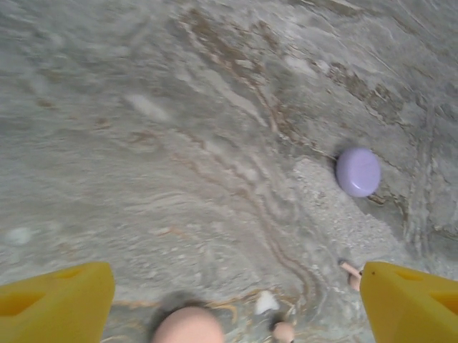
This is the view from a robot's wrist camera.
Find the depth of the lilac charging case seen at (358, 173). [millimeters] Roughly 265 mm.
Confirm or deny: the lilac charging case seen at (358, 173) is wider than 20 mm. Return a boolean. True
